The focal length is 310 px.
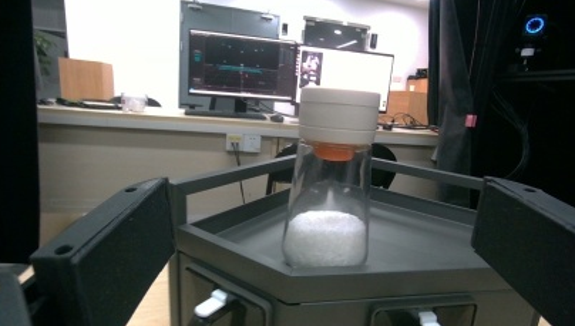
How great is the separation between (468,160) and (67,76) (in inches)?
160.62

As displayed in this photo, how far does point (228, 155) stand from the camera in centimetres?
159.8

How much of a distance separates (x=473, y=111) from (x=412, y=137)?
1.319 ft

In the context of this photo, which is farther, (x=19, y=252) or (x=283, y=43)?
(x=283, y=43)

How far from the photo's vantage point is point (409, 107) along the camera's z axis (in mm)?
2465

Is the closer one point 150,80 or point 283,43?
point 283,43

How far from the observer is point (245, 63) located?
182.7 centimetres

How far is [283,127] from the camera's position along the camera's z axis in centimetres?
161.5

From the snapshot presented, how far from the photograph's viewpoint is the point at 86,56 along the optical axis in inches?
156.07

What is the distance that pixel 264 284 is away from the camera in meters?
0.19

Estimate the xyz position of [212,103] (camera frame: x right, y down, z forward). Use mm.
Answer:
(-480, -384, 2005)

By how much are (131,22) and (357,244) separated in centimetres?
442.3

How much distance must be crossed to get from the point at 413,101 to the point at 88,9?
3969 mm

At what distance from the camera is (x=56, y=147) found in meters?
1.43

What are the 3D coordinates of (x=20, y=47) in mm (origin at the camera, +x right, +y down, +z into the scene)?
(-940, -406, 1102)

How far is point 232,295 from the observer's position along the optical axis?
0.655 feet

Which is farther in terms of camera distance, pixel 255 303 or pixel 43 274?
pixel 255 303
